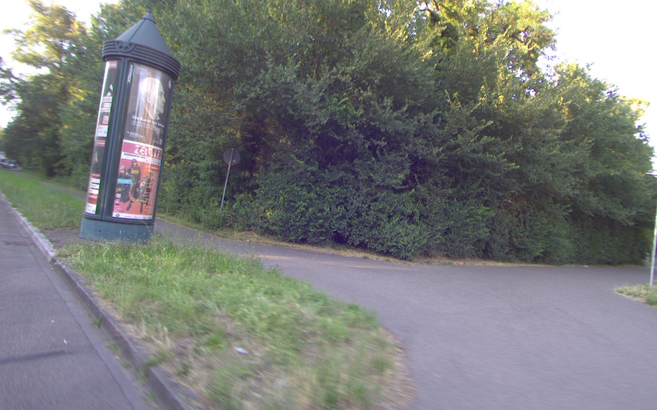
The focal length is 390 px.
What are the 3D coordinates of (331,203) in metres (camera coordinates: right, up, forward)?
(0.08, 0.05, 12.49)

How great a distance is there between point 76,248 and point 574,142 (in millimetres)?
20969

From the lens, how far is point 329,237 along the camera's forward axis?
505 inches

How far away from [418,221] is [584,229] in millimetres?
17784

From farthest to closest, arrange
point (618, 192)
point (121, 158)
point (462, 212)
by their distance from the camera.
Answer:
point (618, 192), point (462, 212), point (121, 158)

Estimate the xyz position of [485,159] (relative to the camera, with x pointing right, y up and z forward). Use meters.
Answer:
(5.16, 1.46, 12.84)

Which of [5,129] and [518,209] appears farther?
[5,129]

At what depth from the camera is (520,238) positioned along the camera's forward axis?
18.5 m

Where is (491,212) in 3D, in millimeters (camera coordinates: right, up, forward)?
(6953, -319, 16655)

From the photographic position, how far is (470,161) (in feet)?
43.1

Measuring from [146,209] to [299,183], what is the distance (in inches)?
207

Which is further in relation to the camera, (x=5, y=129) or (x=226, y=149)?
(x=5, y=129)

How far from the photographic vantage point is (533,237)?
1906 centimetres

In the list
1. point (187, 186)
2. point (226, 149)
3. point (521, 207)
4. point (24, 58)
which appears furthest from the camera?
point (24, 58)

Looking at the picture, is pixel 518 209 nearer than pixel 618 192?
Yes

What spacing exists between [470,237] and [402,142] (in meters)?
4.55

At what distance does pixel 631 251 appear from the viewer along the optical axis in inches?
1463

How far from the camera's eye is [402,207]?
12.3m

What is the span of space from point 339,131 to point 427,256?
5241 mm

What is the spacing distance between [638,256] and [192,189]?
44035mm

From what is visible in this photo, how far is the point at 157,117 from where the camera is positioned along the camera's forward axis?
9.30 meters

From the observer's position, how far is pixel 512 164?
12.5m

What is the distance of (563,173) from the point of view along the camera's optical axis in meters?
18.2
